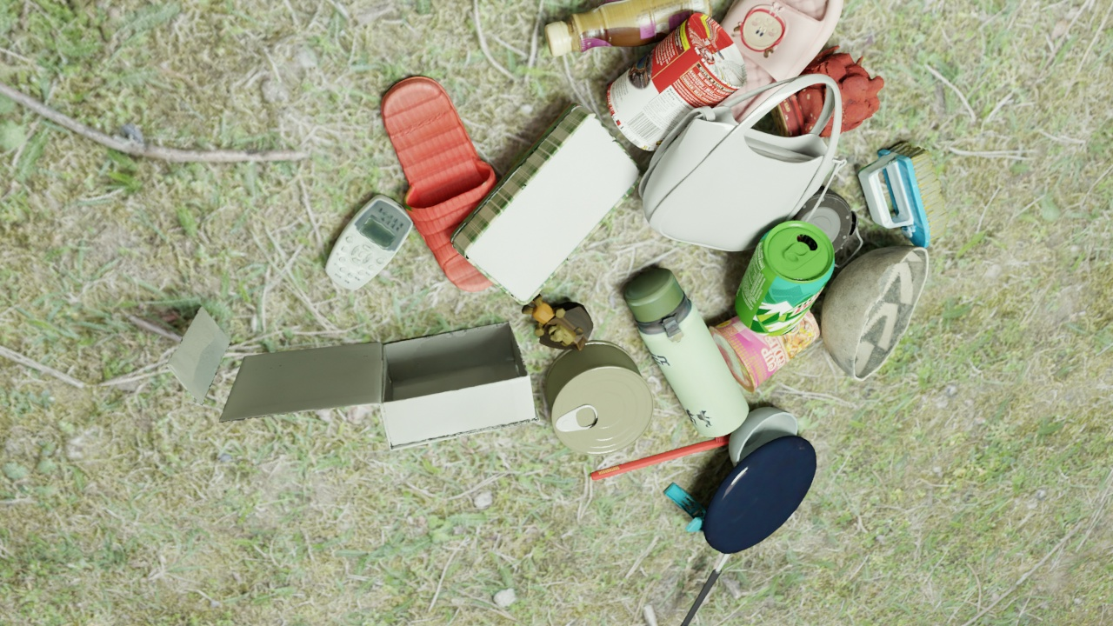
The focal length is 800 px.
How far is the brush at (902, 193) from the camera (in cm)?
95.9
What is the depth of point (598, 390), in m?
0.96
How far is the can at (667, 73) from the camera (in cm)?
81.4
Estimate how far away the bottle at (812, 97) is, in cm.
86.9
